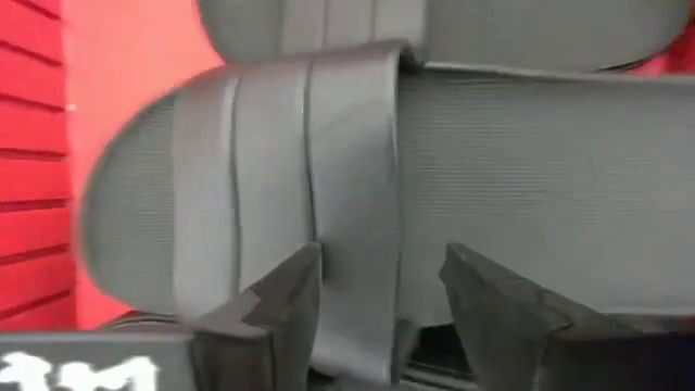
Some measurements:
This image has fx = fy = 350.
**Question:** Camera distance of the point at column 66, row 92?
**Answer:** Approximately 231 millimetres

**Question:** What is the depth value of the point at column 536, row 57?
**Answer:** Approximately 187 millimetres

**Question:** The point at column 64, row 227 from the point at column 66, row 92, distance?
**Answer:** Approximately 92 millimetres

**Question:** I'd like the distance from the camera to the point at column 58, row 289.
**Answer:** Approximately 243 millimetres

**Question:** Could you estimate how far the point at column 269, row 24 is from the camera?
**Answer:** Approximately 210 millimetres

